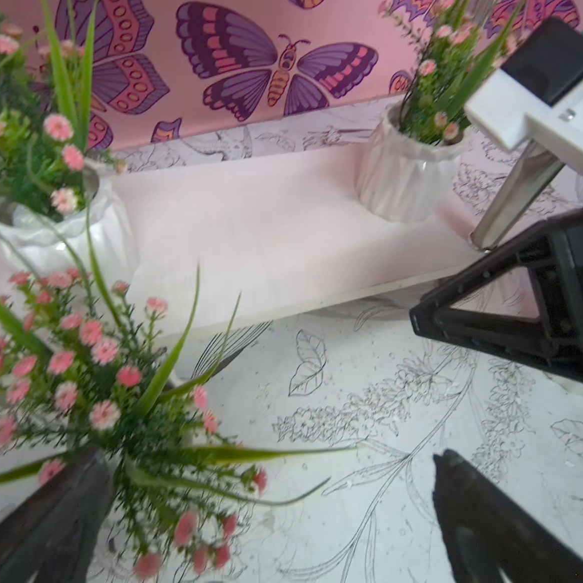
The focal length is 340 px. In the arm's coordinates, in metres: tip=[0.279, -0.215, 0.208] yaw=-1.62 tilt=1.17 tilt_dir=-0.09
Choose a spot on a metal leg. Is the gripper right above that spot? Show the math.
Metal leg: pixel (539, 165)
Where the gripper would land: (249, 535)
Offset right in the picture ~ 0.222 m
Offset up in the picture ~ 0.218 m
Picture right, in the arm's axes = (cos(yaw), sin(yaw)) = (cos(-1.62), sin(-1.62)) = (-0.049, -0.999)
Picture up, in the arm's axes = (-sin(yaw), cos(yaw)) = (0.999, -0.049)
Move = offset right * picture right + offset up * picture up = 0.222 * (-0.049, -0.999) + 0.218 * (0.999, -0.049) = (0.207, -0.232) m
New position = tip + move = (0.279, -0.215) + (0.207, -0.232) = (0.486, -0.447) m
Length of the move = sqrt(0.207**2 + (-0.232)**2) = 0.311 m
Lined up (within 0.02 m)? 0.311 >= 0.02, so no
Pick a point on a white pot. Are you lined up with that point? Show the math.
White pot: pixel (406, 176)
Where the gripper would land: (249, 535)
Offset right in the picture ~ 0.133 m
Offset up in the picture ~ 0.249 m
Picture right, in the arm's axes = (cos(yaw), sin(yaw)) = (cos(-1.62), sin(-1.62)) = (-0.049, -0.999)
Picture up, in the arm's axes = (-sin(yaw), cos(yaw)) = (0.999, -0.049)
Move = offset right * picture right + offset up * picture up = 0.133 * (-0.049, -0.999) + 0.249 * (0.999, -0.049) = (0.242, -0.145) m
New position = tip + move = (0.279, -0.215) + (0.242, -0.145) = (0.521, -0.360) m
Length of the move = sqrt(0.242**2 + (-0.145)**2) = 0.282 m
Lined up (within 0.02 m)? 0.282 >= 0.02, so no
